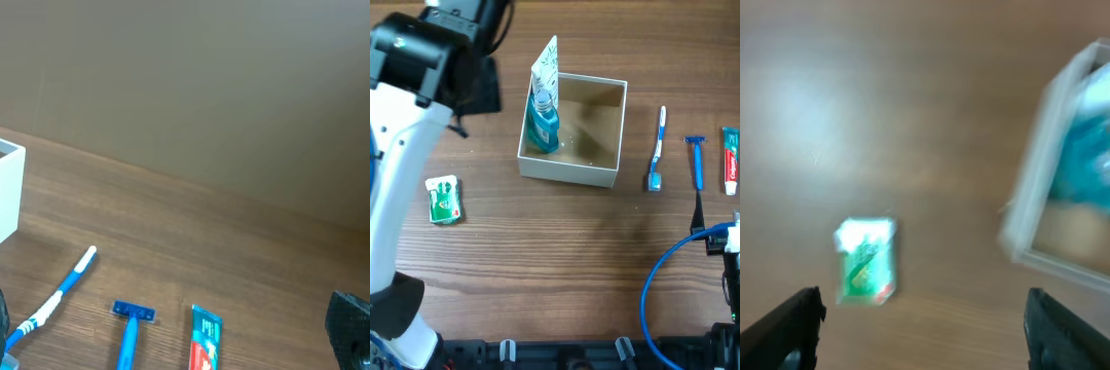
> Tell me whether the toothbrush @ (57, 294) is left or right of the end effector.
left
> If I'm looking through this camera, how far away is the toothbrush @ (57, 294)?
11.9 in
